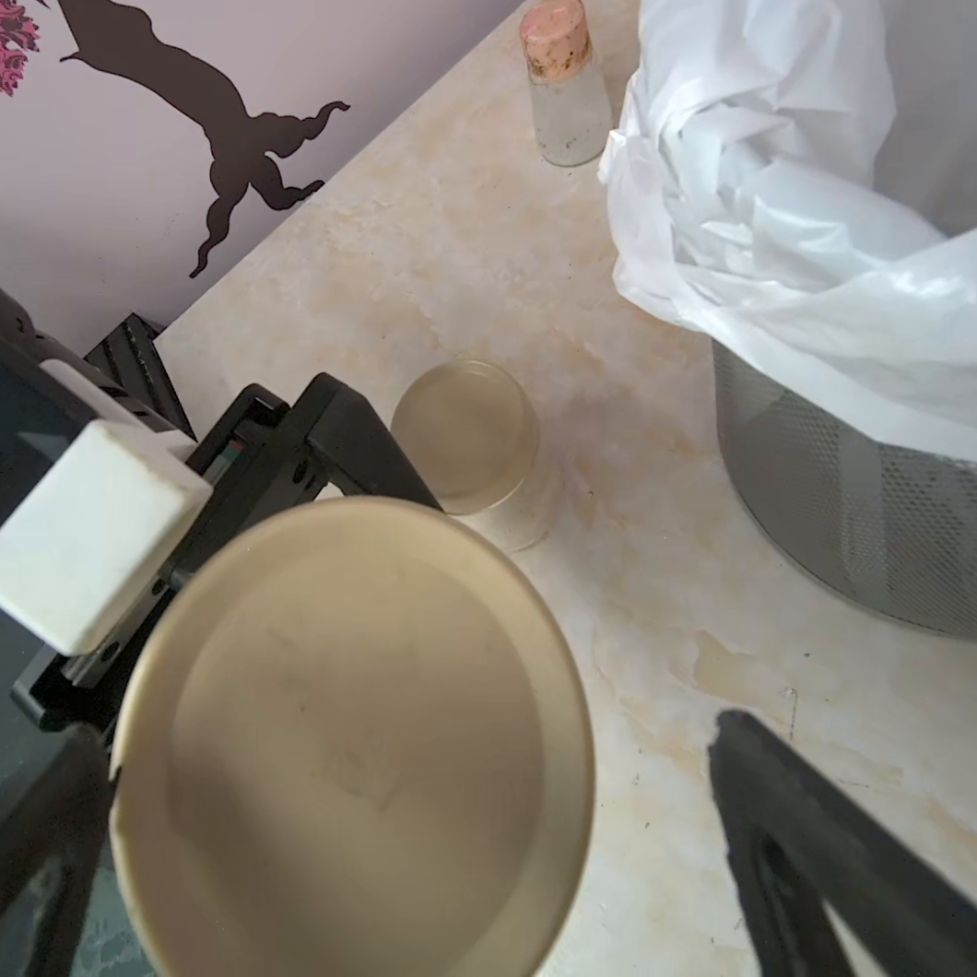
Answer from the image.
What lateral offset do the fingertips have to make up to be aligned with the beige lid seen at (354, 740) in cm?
Left by 1.0 centimeters.
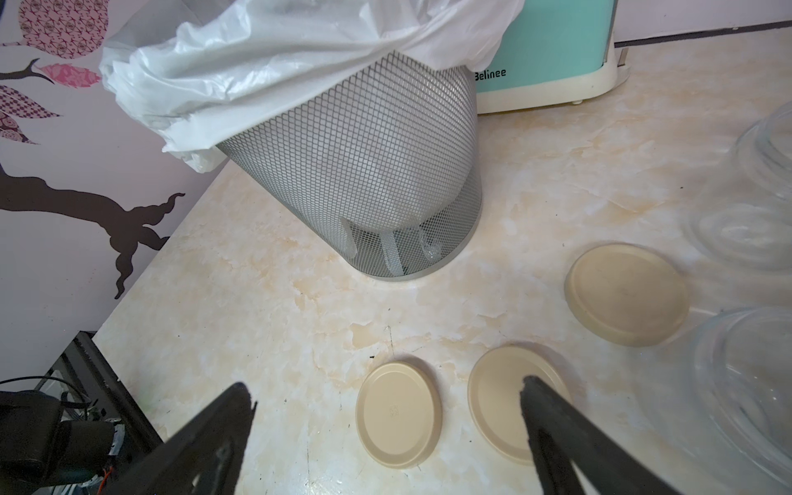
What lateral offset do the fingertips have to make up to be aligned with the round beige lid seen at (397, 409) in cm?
Right by 1.0 centimeters.
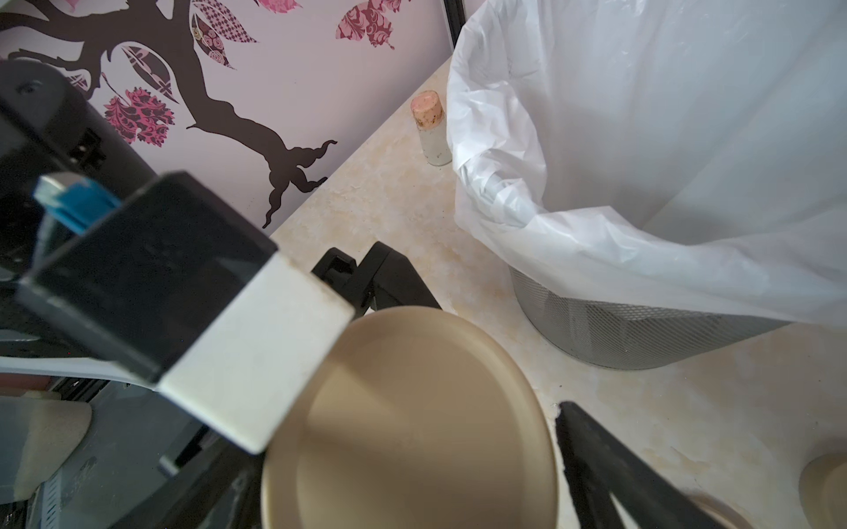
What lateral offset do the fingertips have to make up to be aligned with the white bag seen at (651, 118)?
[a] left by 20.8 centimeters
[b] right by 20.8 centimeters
b
